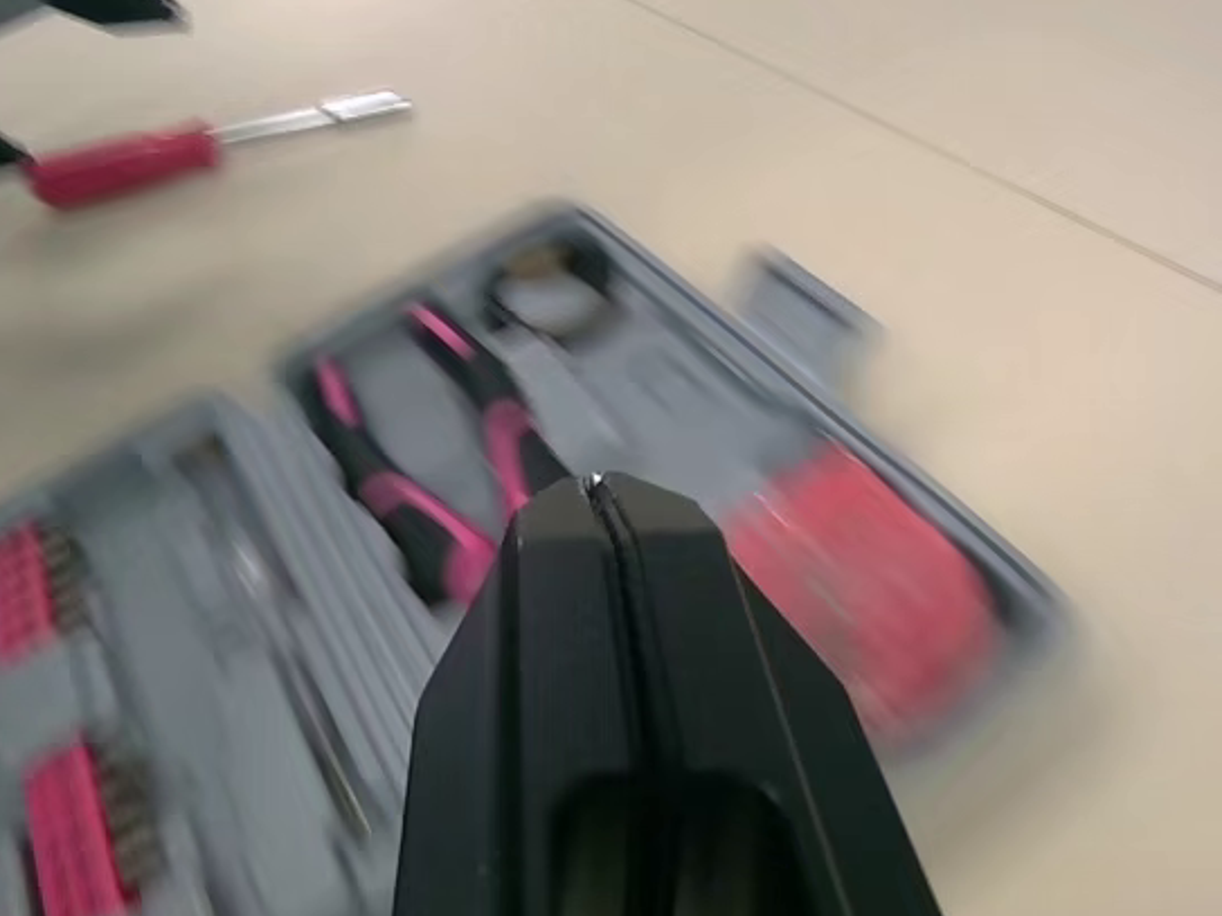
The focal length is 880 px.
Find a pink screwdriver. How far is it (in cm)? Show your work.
Position in the image: (122, 165)
Opposite edges: (32, 190), (400, 94)
Apparent span = √((400 − 32)² + (190 − 94)²) = 380 px
Physical span ≈ 17.5 cm
Distance = focal length × physical span ÷ apparent span = 880 × 17.5 ÷ 380 = 40.5 cm
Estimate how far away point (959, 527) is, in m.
0.19
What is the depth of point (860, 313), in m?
0.23
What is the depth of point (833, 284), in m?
0.27
